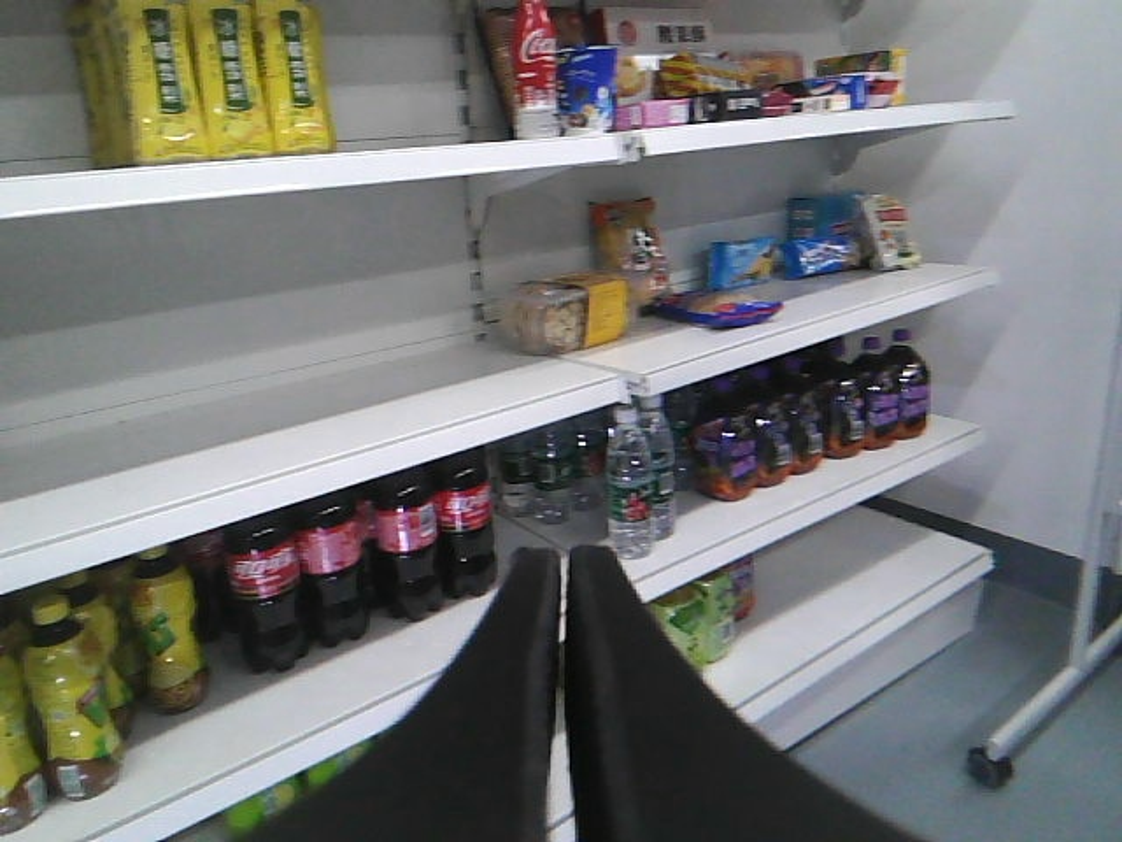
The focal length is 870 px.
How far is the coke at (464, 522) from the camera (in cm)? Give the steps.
Physical size ≈ 7.1 cm
Opposite edges: (439, 524), (492, 521)
Size in pixels = sqrt((492 - 439)^2 + (524 - 521)^2) = 53 px
Distance from the camera = focal length * physical size / size in pixels = 870 * 7.1 / 53 = 116.5 cm
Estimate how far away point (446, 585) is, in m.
1.169
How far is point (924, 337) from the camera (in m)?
1.898
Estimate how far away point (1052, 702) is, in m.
1.433
